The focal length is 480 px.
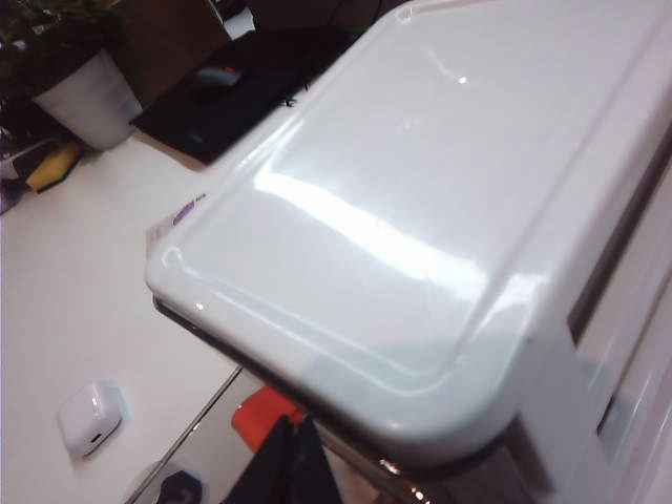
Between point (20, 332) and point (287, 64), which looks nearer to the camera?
point (20, 332)

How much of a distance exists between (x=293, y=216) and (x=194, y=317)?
1.57 inches

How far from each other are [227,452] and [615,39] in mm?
288

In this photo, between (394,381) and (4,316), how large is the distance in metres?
0.67

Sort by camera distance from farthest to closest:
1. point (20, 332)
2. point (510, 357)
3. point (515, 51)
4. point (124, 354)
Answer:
point (20, 332) → point (124, 354) → point (515, 51) → point (510, 357)

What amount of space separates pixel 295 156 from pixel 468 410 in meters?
0.11

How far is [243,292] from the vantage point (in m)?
0.13

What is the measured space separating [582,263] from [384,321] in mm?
40

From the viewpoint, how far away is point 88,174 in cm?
85.7

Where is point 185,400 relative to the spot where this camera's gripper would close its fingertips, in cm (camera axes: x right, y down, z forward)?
(-10.5, 7.2, 25.2)

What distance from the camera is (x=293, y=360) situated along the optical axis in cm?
10.1

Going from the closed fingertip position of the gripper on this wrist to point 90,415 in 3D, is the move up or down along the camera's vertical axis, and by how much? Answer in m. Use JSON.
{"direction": "down", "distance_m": 0.084}

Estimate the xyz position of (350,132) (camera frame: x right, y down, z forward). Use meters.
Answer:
(0.003, -0.040, 0.161)

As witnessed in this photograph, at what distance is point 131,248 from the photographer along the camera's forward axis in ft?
1.85

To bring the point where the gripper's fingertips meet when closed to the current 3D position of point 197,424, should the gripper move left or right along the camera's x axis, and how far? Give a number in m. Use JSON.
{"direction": "left", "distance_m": 0.089}

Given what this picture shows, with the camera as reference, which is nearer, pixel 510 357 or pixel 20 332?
pixel 510 357

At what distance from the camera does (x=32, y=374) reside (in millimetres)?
471

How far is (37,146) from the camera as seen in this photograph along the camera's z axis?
972 millimetres

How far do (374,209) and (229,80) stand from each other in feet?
2.19

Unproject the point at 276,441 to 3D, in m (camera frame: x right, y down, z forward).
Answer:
(-0.012, 0.035, 0.088)

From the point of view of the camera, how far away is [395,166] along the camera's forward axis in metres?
0.14

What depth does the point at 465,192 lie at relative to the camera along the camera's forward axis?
4.52 inches

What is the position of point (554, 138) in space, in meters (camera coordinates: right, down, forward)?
(0.050, -0.027, 0.113)

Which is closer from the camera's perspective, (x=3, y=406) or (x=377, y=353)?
(x=377, y=353)

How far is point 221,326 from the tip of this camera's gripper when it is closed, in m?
0.04

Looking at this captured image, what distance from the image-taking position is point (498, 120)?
12.8 centimetres

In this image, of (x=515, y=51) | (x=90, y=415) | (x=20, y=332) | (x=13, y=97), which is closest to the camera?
(x=515, y=51)
